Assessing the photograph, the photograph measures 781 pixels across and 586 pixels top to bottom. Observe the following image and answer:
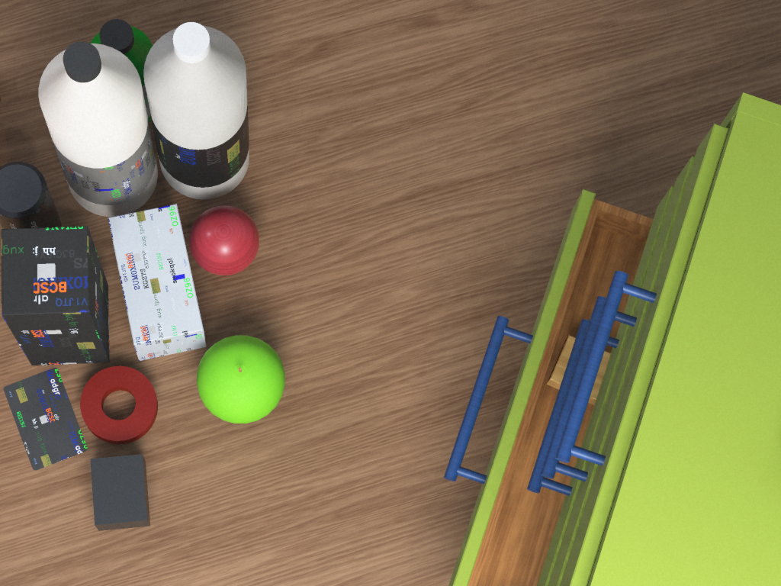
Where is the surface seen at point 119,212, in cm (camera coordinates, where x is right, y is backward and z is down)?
(-26.1, -183.9, -7.7)

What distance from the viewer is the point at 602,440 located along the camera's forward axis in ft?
4.901

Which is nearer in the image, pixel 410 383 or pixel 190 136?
pixel 190 136

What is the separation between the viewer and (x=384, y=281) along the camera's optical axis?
6.072 ft

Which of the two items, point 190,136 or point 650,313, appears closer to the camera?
point 650,313

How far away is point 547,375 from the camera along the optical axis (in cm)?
173.5

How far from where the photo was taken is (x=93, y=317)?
5.421ft

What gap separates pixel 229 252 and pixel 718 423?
1.855 feet

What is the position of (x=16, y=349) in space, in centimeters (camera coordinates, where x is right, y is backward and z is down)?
(-35.5, -181.3, 5.3)

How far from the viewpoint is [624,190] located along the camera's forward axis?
1888mm

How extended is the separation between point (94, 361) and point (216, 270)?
5.67 inches

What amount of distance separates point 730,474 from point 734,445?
0.83 inches

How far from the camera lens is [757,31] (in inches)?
76.26

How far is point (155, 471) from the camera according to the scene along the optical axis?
1.793 m

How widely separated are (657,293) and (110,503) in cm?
56.8

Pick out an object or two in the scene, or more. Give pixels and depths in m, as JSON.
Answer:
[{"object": "bottle", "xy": [199, 110], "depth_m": 1.626}, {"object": "ball", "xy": [224, 240], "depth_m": 1.783}]

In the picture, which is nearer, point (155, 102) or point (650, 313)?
point (650, 313)

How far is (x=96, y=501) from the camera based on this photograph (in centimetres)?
174.0
